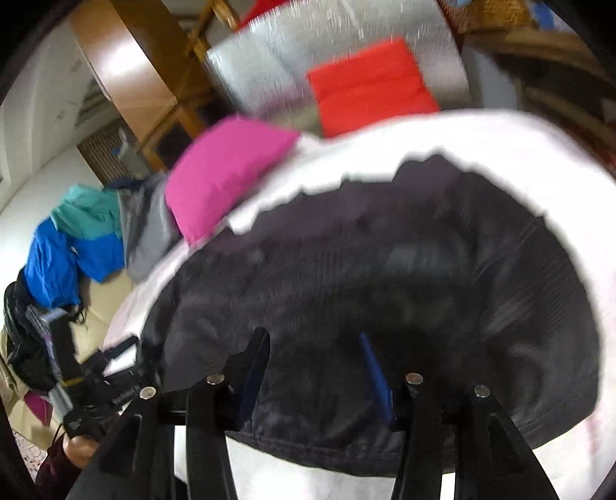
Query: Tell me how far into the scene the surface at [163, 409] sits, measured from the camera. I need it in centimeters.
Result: ~6.2 cm.
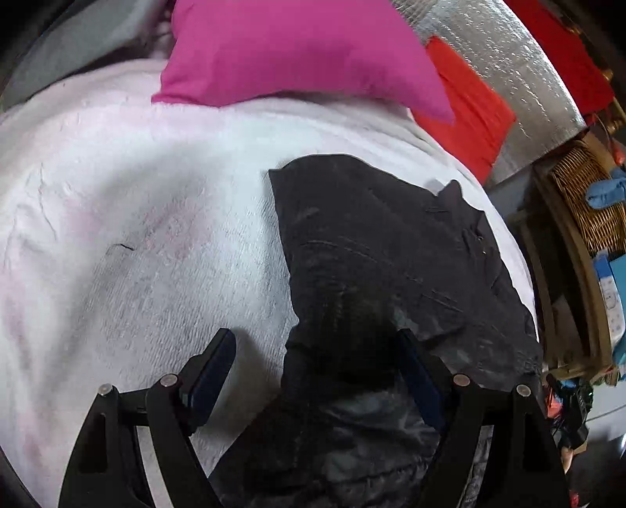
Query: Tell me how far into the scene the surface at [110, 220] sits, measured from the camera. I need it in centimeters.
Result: ~11.2 cm.
